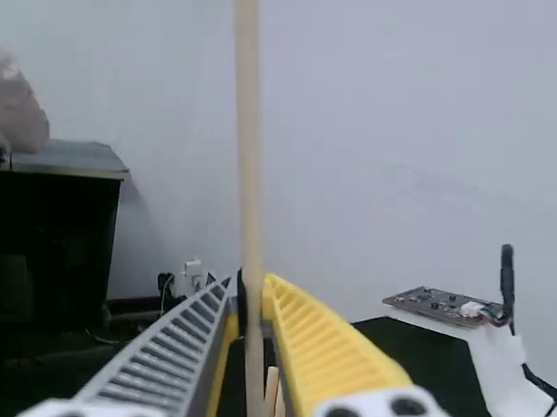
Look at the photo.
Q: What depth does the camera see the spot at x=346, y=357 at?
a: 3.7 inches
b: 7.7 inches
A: a
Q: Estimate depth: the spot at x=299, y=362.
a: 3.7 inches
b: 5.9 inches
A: a
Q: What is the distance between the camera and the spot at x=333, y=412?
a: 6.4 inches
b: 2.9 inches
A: b
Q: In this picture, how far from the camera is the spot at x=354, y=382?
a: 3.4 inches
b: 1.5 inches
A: a
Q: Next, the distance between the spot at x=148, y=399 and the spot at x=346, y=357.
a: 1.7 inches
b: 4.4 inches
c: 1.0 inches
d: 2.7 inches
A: a
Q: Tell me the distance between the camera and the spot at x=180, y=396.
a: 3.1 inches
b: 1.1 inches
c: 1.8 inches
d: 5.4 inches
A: a
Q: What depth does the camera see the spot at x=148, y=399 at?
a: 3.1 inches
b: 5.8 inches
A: a
